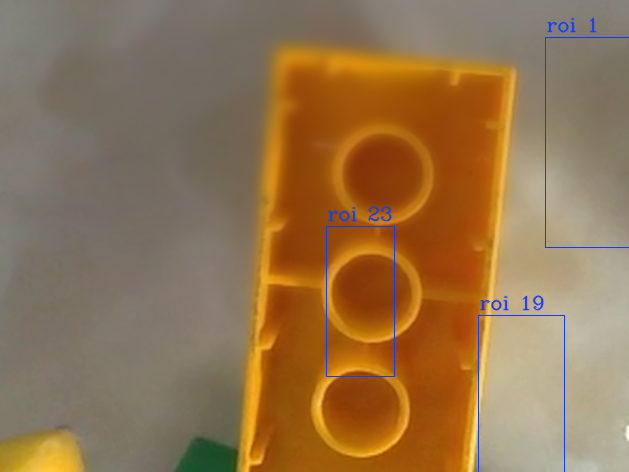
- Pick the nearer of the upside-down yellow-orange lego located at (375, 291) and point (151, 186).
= upside-down yellow-orange lego located at (375, 291)
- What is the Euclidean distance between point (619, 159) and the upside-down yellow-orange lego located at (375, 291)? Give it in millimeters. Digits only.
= 46
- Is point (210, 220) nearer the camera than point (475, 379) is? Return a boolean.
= false
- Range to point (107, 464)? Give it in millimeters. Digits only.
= 142
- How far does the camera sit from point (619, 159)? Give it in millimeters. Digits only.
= 126
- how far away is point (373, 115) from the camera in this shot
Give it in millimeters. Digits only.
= 110
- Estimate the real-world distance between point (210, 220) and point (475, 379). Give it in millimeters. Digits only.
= 50
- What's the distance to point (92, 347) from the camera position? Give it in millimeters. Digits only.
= 139
